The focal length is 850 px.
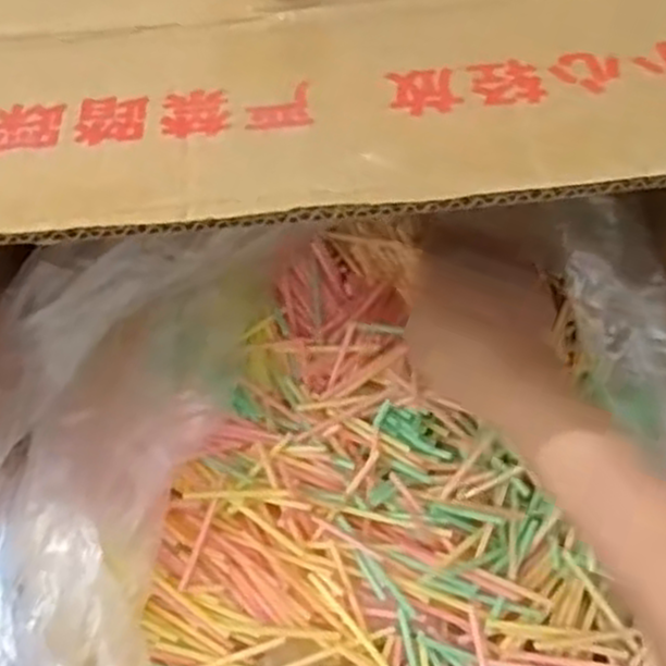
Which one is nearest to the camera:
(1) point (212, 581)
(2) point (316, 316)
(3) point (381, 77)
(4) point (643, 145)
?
(4) point (643, 145)

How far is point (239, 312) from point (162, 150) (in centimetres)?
16.5

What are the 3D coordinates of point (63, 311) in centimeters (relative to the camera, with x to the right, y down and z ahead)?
(-13.4, -1.1, 41.6)

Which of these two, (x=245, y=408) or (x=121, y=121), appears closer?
(x=121, y=121)

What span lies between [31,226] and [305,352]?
0.224 m

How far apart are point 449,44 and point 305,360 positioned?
0.674 feet

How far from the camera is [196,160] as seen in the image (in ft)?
1.039

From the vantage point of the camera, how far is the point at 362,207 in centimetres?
30.2

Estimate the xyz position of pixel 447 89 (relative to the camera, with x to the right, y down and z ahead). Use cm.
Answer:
(4.6, -9.8, 33.8)

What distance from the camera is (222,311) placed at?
462 millimetres

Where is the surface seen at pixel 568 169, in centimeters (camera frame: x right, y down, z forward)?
(8.5, -6.0, 30.8)

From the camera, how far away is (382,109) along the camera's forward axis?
1.096 ft

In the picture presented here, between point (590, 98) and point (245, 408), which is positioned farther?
point (245, 408)

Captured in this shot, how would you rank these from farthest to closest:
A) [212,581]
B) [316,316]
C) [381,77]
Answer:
1. [316,316]
2. [212,581]
3. [381,77]

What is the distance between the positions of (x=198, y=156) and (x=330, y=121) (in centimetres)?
5.4

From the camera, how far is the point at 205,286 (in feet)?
1.463

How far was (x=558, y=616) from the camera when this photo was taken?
0.458m

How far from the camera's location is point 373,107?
1.097 ft

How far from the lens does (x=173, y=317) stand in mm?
440

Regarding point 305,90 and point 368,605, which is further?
point 368,605

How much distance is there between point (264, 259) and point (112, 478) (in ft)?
0.461

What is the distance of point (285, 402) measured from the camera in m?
0.481
